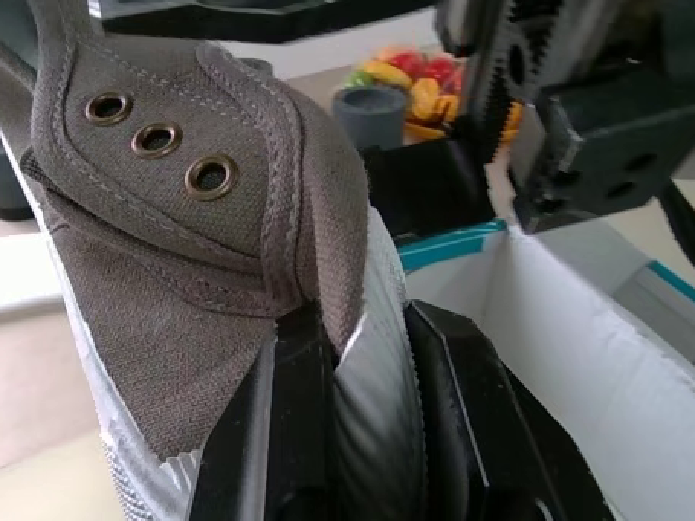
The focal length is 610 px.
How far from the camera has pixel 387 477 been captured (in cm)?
6.8

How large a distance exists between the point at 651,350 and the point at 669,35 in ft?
0.509

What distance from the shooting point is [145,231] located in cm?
9.8

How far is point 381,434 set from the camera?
6.9cm

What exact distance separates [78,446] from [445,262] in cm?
21.0

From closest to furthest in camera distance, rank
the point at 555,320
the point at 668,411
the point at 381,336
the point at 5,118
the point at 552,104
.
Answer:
the point at 381,336, the point at 552,104, the point at 5,118, the point at 668,411, the point at 555,320

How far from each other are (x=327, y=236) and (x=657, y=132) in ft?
0.179

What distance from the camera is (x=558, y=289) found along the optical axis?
26.7cm

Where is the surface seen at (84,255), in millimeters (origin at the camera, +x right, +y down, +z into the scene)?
(-46, -1, 103)

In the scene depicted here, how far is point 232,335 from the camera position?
0.326 feet

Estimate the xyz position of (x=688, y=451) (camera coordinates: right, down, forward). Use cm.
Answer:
(12.0, 6.8, 21.3)

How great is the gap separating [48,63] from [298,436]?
98mm

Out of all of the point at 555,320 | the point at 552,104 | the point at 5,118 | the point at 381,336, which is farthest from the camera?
the point at 555,320

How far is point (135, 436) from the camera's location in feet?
0.303

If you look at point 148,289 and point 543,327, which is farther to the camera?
point 543,327

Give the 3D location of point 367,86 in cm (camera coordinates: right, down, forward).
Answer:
(1.6, -14.7, 51.8)

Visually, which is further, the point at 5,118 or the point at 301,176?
the point at 5,118

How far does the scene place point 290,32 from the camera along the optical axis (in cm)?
7.5

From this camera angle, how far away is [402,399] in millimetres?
73

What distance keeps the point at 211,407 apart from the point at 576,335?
0.204 m

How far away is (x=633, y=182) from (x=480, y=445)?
0.066 meters

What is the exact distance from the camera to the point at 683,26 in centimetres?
9.3
